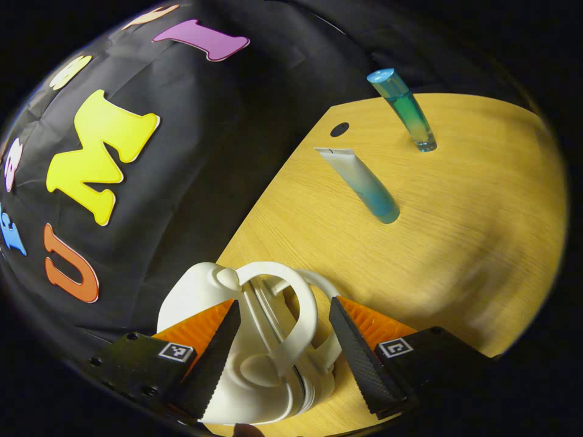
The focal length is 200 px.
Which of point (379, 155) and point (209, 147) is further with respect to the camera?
point (209, 147)

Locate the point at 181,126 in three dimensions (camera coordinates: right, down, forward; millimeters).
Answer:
(-254, -247, 355)

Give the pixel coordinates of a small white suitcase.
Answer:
(189, 291)

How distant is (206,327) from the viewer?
91mm

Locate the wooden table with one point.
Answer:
(463, 200)

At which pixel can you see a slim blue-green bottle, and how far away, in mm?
[402,109], 164 mm

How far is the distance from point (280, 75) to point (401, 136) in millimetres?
399

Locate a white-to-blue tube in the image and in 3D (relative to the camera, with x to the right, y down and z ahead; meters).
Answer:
(363, 185), at (0.068, -0.036, 0.173)

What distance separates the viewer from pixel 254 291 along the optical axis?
209 millimetres

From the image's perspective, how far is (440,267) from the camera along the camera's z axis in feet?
0.473

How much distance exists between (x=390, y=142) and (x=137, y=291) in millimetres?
778

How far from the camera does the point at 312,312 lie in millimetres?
146

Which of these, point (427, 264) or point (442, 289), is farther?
point (427, 264)

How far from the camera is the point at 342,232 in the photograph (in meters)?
0.256

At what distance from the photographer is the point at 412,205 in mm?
200

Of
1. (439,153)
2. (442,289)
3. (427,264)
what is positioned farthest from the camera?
(439,153)

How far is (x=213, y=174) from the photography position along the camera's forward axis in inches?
17.20

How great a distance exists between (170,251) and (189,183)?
0.218m

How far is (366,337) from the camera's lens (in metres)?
0.080

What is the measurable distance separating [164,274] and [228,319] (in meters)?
0.492

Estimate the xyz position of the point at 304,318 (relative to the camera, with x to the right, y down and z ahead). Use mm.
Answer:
(12, 96, 144)
